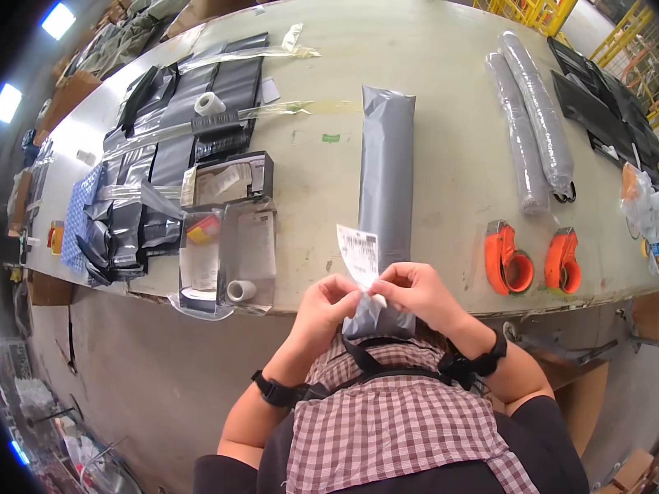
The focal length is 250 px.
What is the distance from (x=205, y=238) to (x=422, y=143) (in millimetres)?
539

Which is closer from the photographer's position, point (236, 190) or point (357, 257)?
point (357, 257)

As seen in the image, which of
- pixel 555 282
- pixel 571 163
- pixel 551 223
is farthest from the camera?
pixel 551 223

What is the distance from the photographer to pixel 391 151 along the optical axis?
45.7cm

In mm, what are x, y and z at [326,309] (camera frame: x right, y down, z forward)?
(-4, 77, 309)

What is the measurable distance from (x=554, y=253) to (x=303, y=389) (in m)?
0.60

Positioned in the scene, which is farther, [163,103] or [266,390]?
[163,103]

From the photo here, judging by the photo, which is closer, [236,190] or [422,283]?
[422,283]

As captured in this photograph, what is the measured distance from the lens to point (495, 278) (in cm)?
42.9

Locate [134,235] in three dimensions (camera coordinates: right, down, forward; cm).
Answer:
(-55.9, -3.9, 56.5)

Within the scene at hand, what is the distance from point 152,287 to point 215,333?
96.8 cm

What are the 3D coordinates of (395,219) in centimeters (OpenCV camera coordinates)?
(12.0, -5.1, 45.1)

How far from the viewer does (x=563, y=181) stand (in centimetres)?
35.2

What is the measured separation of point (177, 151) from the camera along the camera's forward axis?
1.902 ft

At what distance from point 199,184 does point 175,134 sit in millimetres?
219

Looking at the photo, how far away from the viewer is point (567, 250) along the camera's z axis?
1.291 feet

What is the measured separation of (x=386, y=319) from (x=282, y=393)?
213 mm

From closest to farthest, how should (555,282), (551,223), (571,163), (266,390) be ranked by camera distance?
(266,390)
(571,163)
(555,282)
(551,223)

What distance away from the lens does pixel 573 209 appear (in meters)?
0.46

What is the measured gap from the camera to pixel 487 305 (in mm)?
464

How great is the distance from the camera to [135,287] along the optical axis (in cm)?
58.5

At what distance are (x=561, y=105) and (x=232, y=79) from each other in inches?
42.46

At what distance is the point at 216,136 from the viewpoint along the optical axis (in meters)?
0.57
